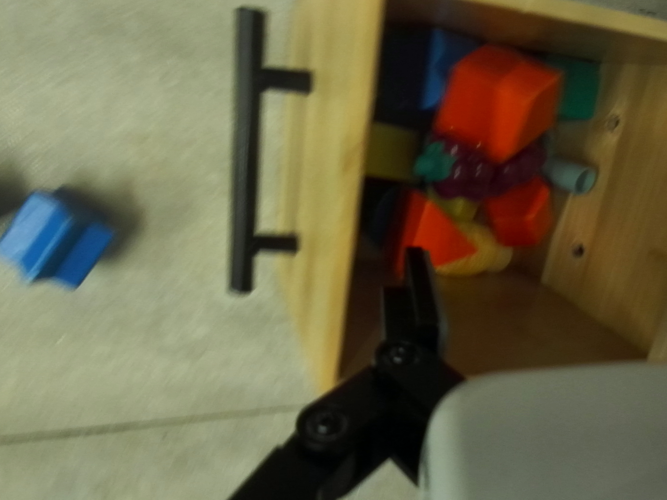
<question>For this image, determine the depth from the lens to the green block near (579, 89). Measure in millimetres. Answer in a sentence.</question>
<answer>It's 282 millimetres away.</answer>
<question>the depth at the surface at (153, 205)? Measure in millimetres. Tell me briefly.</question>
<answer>Looks like 295 millimetres.</answer>
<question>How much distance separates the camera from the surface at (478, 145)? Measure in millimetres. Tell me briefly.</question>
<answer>Depth: 240 millimetres.</answer>
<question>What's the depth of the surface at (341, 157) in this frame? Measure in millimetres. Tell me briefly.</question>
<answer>Maybe 164 millimetres.</answer>
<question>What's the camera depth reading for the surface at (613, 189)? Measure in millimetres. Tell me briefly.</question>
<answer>273 millimetres from the camera.</answer>
